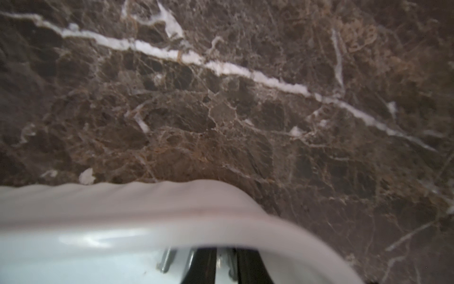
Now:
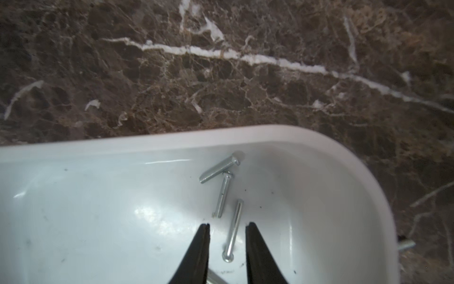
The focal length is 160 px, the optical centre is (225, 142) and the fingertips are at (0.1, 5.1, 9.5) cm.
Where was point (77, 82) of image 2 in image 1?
out of view
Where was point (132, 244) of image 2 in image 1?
out of view
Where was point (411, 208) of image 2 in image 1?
[385, 252]
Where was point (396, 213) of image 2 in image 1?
[371, 258]
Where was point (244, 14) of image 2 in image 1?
[212, 7]
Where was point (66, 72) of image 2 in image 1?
out of view
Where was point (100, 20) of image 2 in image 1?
out of view
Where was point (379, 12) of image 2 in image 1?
[370, 30]
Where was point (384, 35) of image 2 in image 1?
[373, 58]
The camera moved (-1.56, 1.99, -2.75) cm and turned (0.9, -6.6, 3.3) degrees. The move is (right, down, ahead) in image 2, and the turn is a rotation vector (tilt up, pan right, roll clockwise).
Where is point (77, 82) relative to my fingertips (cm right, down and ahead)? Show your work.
In image 1: out of view, so can't triangulate
Depth ≈ 12.3 cm
Right of the camera ≈ -11.4 cm
Down from the camera ≈ -4.4 cm
From the fingertips = (right, down, depth) − fingertips = (-11.4, -4.4, 12.3) − (0.1, 5.1, 9.5) = (-11.5, -9.5, 2.8) cm
Between the fingers? no
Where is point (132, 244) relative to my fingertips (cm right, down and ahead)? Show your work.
In image 1: out of view, so can't triangulate
Depth ≈ 12.6 cm
Right of the camera ≈ -7.4 cm
Down from the camera ≈ 7.5 cm
From the fingertips = (right, down, depth) − fingertips = (-7.4, 7.5, 12.6) − (0.1, 5.1, 9.5) = (-7.5, 2.4, 3.1) cm
Between the fingers? no
